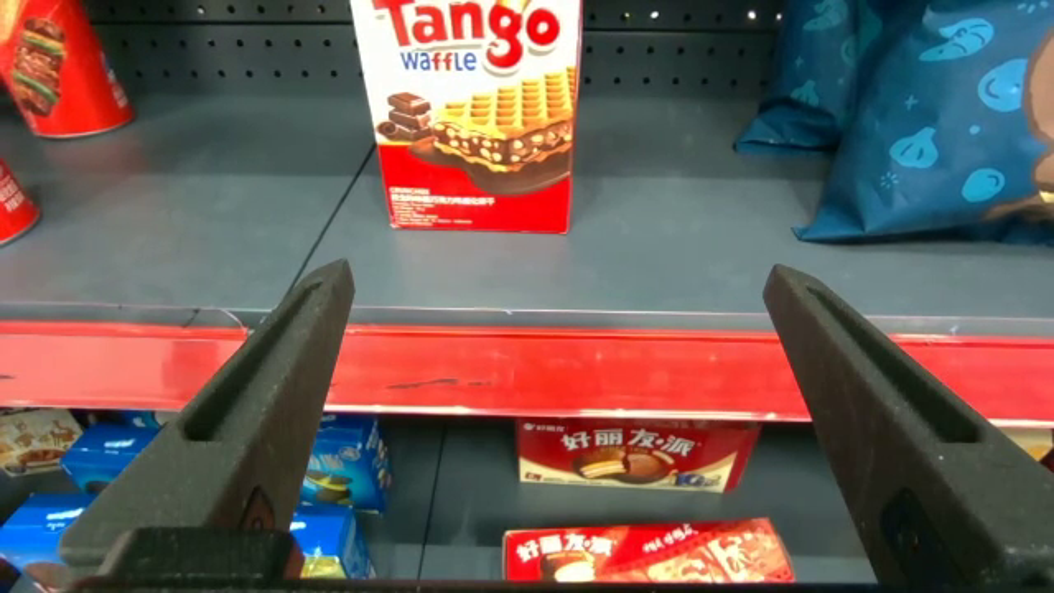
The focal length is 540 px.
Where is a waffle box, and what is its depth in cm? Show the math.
Location: (496, 74)
Edge pixels: (373, 116), (573, 116)
Size in the image = 573 - 373 = 200 px
True size: about 10.6 cm
Distance = focal length * true size / size in the image = 540 * 10.6 / 200 = 28.6 cm
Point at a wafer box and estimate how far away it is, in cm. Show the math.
Location: (722, 550)
Edge pixels: (504, 550), (784, 550)
Size in the image = 784 - 504 = 280 px
True size: about 25.8 cm
Distance = focal length * true size / size in the image = 540 * 25.8 / 280 = 49.8 cm
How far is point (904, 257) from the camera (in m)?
0.286
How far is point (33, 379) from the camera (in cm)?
27.4
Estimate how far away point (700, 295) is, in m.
0.264
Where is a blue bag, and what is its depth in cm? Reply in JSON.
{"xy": [942, 172], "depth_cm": 26.3}
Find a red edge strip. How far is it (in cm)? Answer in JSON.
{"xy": [481, 371], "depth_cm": 26.6}
